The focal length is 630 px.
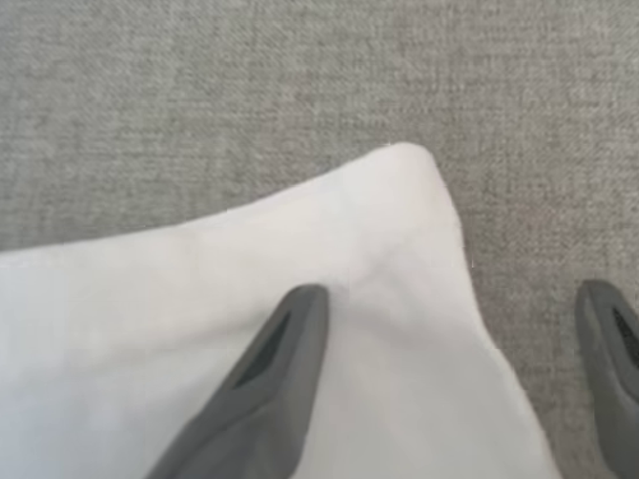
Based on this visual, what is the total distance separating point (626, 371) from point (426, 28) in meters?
0.075

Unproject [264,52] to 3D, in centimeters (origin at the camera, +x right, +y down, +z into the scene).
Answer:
(-0.9, -3.5, 12.6)

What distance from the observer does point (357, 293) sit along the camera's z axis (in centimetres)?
11.1

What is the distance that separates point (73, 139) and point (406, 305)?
0.225 ft

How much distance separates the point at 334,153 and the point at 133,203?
0.119 ft

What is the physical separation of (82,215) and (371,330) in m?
0.055

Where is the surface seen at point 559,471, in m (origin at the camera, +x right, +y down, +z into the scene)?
(0.037, 0.037, 0.091)

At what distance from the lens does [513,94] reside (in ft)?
0.370

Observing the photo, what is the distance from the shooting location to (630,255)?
99 mm

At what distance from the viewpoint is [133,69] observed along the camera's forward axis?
5.16 inches

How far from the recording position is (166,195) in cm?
12.1

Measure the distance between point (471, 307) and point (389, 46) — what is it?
0.173 feet

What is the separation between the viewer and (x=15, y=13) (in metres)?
0.141

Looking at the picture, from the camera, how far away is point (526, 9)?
0.118m

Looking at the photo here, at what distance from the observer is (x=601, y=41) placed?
11.3 centimetres

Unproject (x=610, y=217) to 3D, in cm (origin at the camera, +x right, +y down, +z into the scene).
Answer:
(5.0, -0.4, 10.2)

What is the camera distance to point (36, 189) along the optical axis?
4.99 inches
